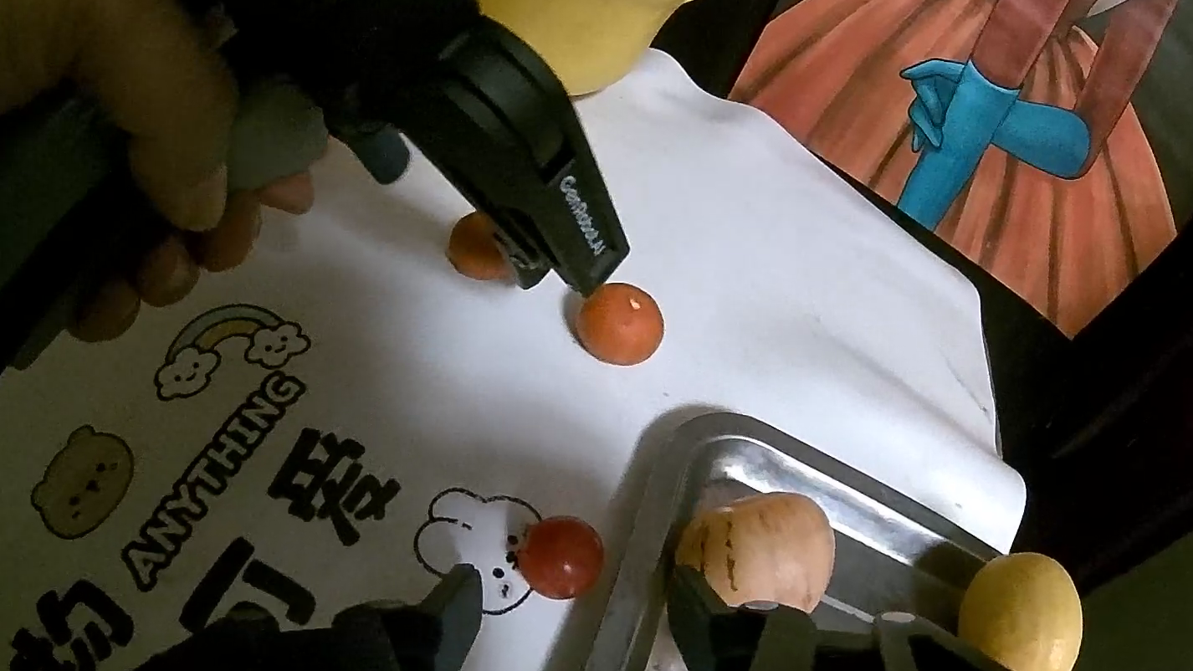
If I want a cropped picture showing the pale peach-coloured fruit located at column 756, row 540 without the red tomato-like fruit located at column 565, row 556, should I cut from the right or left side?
Left

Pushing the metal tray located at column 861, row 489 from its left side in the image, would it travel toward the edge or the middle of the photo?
The edge

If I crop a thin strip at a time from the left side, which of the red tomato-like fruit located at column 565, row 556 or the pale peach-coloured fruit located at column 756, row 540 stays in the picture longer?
The pale peach-coloured fruit

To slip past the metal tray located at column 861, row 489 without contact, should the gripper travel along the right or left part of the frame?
Left

